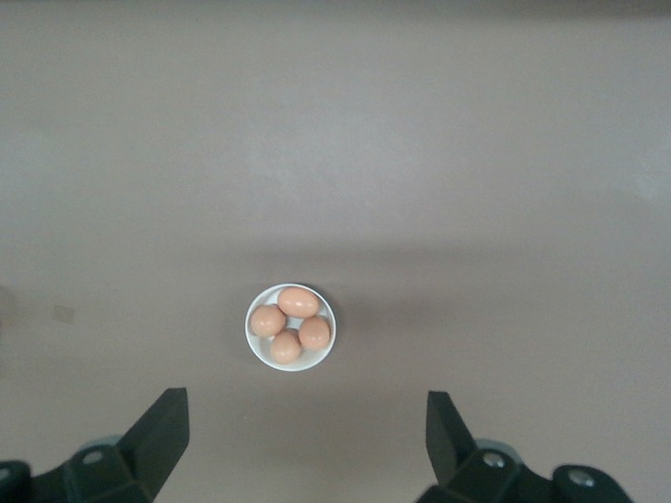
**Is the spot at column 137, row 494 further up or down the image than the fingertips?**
Down

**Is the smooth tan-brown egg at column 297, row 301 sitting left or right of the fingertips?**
Left

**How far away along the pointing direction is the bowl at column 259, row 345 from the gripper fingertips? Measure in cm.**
37.8 centimeters

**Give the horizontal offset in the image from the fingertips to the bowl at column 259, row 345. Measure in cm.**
Left 9.2 centimeters

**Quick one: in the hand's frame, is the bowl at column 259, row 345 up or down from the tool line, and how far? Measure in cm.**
Down 11.0 centimeters

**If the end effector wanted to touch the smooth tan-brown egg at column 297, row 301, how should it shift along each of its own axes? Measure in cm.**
Left 4.0 centimeters, down 4.6 centimeters and forward 36.8 centimeters

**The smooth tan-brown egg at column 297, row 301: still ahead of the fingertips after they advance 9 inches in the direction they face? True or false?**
True

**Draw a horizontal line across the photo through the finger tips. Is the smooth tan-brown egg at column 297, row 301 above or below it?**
Above

